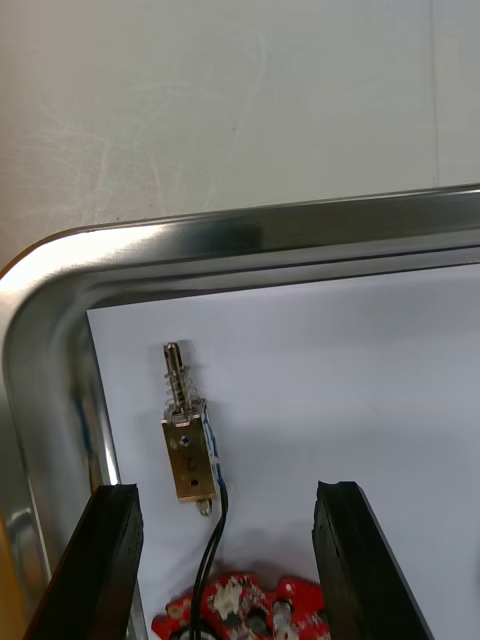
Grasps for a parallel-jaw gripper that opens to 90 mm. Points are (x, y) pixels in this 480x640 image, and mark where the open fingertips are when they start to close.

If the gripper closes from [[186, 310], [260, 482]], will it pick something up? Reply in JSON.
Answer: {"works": false, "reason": "slips"}

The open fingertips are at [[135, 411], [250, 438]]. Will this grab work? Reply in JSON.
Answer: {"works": true}

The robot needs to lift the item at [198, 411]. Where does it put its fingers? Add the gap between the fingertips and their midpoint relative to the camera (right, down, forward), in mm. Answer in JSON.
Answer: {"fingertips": [[135, 424], [239, 404]], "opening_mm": 37, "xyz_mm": [-15, 36, 137]}

